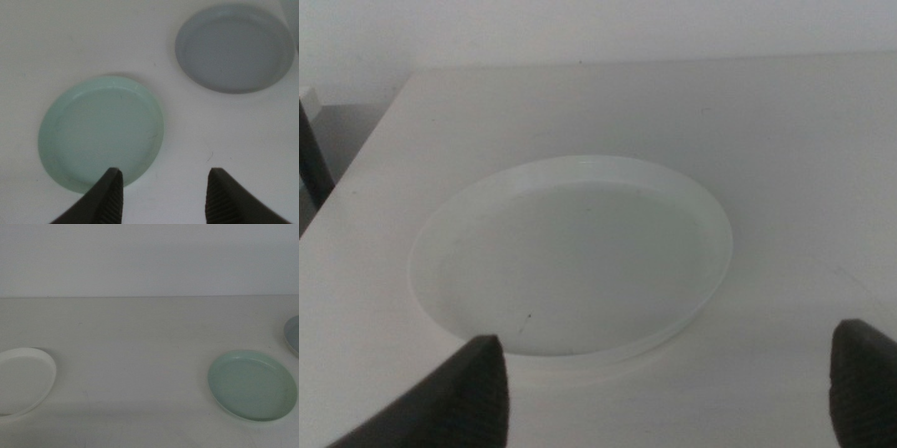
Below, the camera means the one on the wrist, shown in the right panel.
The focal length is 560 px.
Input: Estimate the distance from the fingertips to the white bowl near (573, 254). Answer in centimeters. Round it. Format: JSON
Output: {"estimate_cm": 23}
